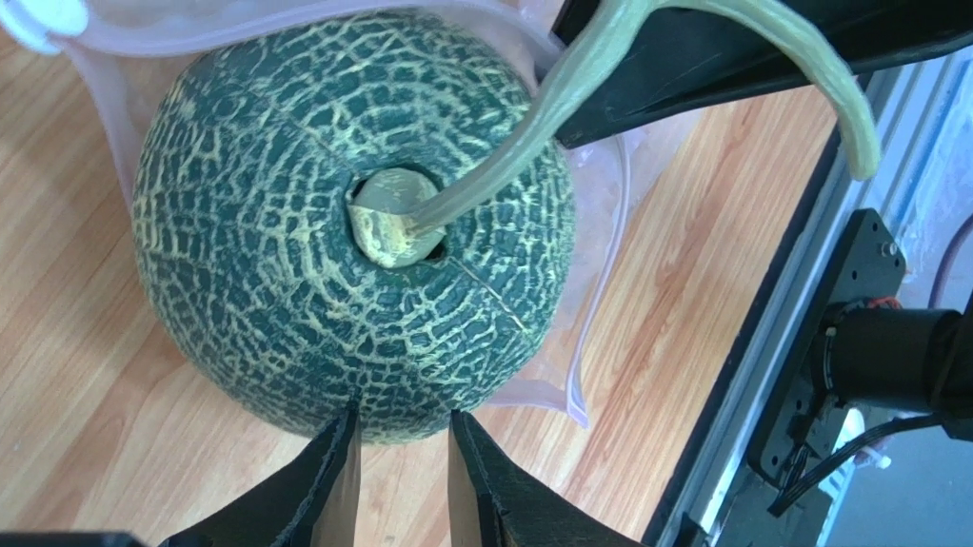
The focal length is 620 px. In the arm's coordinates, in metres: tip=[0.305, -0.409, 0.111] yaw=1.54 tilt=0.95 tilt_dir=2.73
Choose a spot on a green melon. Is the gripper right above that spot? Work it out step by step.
Green melon: pixel (354, 96)
Spot straight below the gripper: (404, 427)
Offset right in the image ≈ -0.020 m
Offset up in the image ≈ 0.071 m
Image right, in the arm's axes = (cos(yaw), sin(yaw)) = (cos(1.54), sin(1.54)) = (0.031, 1.000)
Image up, in the arm's axes = (-sin(yaw), cos(yaw)) = (-1.000, 0.031)
Move = offset right × image right + offset up × image up = -0.020 × (0.031, 1.000) + 0.071 × (-1.000, 0.031) = (-0.072, -0.018) m
Target = tip + move = (0.305, -0.409) + (-0.072, -0.018) = (0.233, -0.427) m
Length of the move = √((-0.072)² + (-0.018)²) = 0.074 m
Lined up (within 0.02 m)? 0.074 ≥ 0.02, so no
